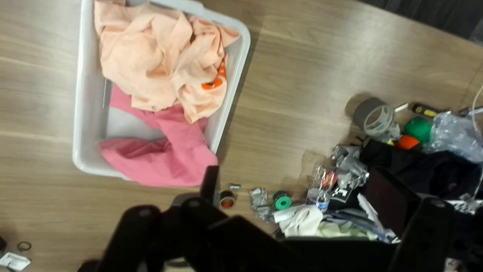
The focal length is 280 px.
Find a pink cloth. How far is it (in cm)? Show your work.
Position in the image: (168, 161)
Edges: (147, 185), (170, 107)
Apparent size = sqrt((170 - 147)**2 + (185 - 107)**2) = 81 px
Physical size ~ 17.2 cm
Depth = focal length * physical size / apparent size = 280 * 17.2 / 81 = 59.5 cm
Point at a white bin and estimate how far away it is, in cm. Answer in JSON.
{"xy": [101, 122], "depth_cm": 60.2}
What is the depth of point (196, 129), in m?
0.571
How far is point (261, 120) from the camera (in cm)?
68.7
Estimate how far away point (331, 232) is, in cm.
80.2
